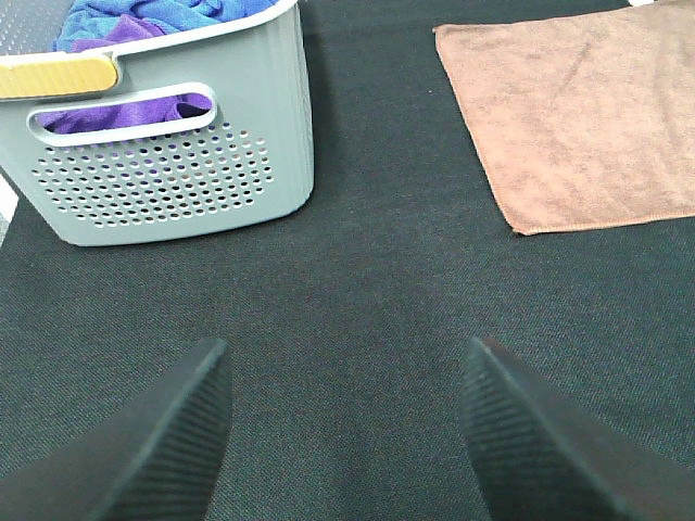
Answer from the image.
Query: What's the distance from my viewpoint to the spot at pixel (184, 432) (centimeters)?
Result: 9.1 centimeters.
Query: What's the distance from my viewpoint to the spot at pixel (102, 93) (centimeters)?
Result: 33.9 centimeters.
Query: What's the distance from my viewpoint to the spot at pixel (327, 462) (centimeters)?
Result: 34.6 centimeters.
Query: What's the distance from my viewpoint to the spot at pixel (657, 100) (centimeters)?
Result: 55.0 centimeters.
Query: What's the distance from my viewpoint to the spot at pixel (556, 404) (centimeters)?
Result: 8.9 centimeters.
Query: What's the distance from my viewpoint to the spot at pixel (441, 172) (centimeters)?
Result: 50.7 centimeters.
